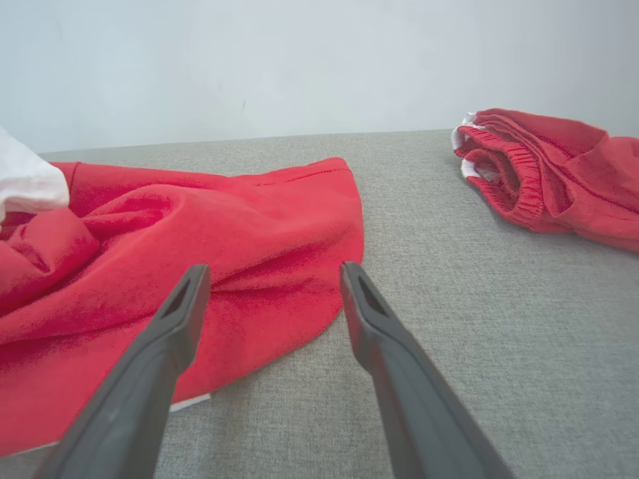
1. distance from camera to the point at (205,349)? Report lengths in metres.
0.139 metres
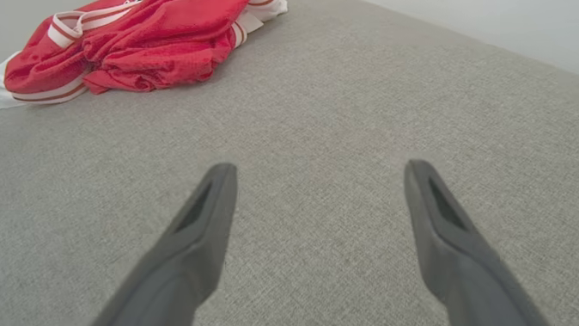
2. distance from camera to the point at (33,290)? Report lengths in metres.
0.242 metres
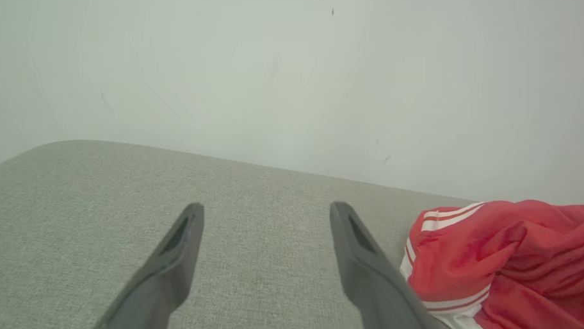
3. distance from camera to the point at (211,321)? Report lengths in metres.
0.210 metres
